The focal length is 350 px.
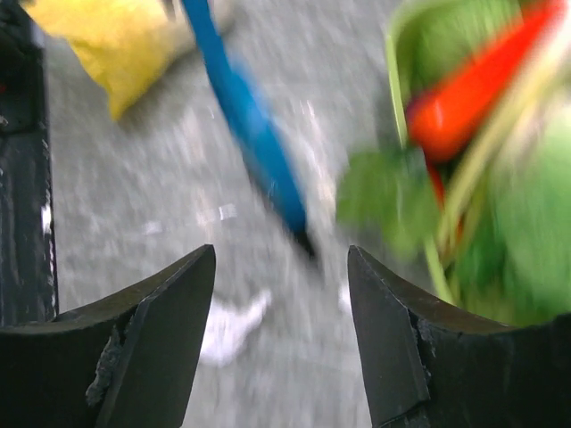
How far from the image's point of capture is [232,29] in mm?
438

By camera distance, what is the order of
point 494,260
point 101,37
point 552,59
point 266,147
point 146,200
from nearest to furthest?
point 266,147 → point 494,260 → point 552,59 → point 101,37 → point 146,200

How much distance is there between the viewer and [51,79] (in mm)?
443

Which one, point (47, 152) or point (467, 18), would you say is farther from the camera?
point (47, 152)

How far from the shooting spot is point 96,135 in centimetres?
42.3

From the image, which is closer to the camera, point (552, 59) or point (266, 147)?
point (266, 147)

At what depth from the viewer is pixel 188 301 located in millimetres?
109

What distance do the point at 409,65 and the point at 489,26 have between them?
3.85 inches

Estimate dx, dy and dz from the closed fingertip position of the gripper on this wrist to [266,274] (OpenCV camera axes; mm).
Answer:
(-22, 48, 226)

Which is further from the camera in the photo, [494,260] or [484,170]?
[484,170]

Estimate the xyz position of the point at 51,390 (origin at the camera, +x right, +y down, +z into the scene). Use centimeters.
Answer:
(-3.7, 2.7, 5.3)

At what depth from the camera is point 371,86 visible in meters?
0.410

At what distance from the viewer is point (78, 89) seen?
0.438m

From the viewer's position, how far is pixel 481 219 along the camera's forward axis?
0.264 meters

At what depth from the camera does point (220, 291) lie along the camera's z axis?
0.375 m

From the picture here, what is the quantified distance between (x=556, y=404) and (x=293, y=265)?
0.341 meters

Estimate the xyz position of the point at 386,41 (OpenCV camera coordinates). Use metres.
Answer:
(0.090, -0.163, 0.333)

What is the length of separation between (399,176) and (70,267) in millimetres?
365

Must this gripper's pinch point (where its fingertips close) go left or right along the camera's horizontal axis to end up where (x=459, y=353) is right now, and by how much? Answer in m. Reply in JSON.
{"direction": "right", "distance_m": 0.029}

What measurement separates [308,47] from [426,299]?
1.321 ft

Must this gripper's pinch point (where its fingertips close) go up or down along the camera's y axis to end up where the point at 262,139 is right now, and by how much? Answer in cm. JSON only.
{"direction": "up", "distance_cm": 4.0}

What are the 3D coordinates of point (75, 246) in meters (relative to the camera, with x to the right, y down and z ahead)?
(-0.247, 0.039, 0.396)

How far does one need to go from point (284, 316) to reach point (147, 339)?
0.975 ft

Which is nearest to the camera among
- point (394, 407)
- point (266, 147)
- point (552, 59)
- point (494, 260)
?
point (394, 407)

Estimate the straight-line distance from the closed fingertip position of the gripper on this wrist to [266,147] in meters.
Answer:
0.058

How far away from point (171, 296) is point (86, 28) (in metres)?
0.356

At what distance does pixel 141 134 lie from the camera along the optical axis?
0.419m
